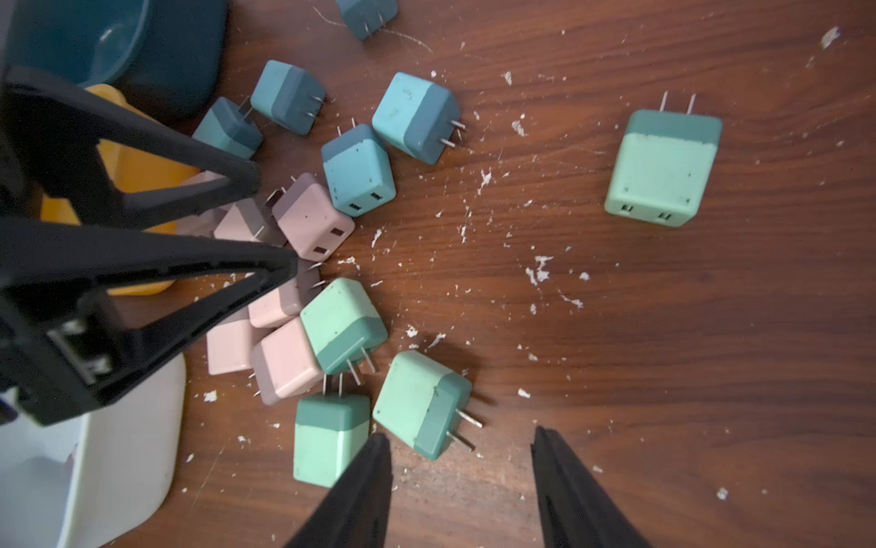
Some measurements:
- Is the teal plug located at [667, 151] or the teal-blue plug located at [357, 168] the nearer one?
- Of the teal plug located at [667, 151] and the teal-blue plug located at [357, 168], the camera is closer to the teal plug.
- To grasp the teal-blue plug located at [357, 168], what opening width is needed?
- Width-wise, the teal-blue plug located at [357, 168] comes in at 4.8 centimetres.
